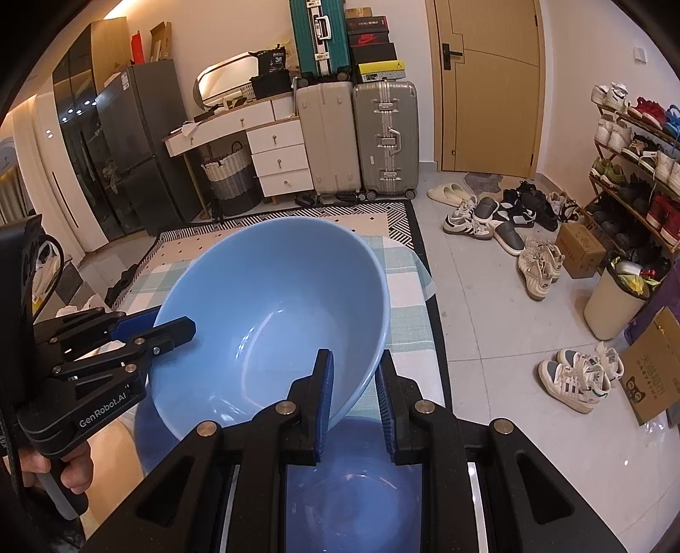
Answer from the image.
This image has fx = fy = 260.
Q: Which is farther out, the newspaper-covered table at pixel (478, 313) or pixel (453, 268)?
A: No newspaper-covered table in view.
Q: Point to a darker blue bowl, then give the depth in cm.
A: (357, 485), 22.2 centimetres
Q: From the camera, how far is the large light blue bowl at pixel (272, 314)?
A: ~22.1 centimetres.
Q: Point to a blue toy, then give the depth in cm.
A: Blue toy not visible.
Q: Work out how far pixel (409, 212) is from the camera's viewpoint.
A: ~158.0 centimetres.
